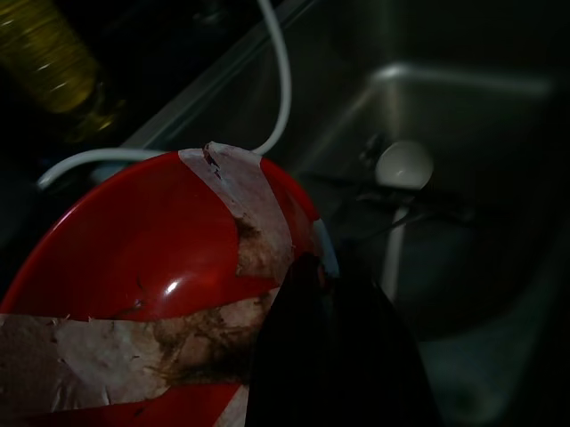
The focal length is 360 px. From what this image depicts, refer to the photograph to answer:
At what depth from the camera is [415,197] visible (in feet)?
1.554

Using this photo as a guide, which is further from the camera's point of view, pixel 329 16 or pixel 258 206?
pixel 329 16

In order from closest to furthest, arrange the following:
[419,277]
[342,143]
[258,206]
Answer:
[258,206], [419,277], [342,143]

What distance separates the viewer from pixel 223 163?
124mm

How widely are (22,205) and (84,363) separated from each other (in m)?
0.230

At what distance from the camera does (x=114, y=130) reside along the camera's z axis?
0.379m

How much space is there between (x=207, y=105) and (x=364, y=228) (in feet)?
0.811

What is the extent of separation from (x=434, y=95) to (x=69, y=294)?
1.885 ft

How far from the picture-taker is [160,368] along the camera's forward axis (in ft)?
0.489

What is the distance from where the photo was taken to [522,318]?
0.573 feet

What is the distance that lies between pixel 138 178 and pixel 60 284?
53mm

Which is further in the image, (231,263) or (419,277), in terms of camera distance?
(419,277)

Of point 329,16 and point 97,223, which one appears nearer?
point 97,223

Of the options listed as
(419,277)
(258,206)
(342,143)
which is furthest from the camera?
(342,143)

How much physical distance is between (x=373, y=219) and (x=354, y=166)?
97 mm

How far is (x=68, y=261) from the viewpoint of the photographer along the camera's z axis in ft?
0.468

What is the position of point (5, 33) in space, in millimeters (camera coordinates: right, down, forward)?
(-246, -153, 313)

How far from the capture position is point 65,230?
0.139m

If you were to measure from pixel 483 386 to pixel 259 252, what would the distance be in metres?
0.119

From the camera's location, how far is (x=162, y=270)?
0.532ft

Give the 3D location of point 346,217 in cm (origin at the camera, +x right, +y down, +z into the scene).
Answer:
(7.7, 1.0, 48.5)

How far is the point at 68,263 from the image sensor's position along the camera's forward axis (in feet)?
0.468

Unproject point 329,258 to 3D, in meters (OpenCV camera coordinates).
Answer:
(0.011, 0.013, 0.093)
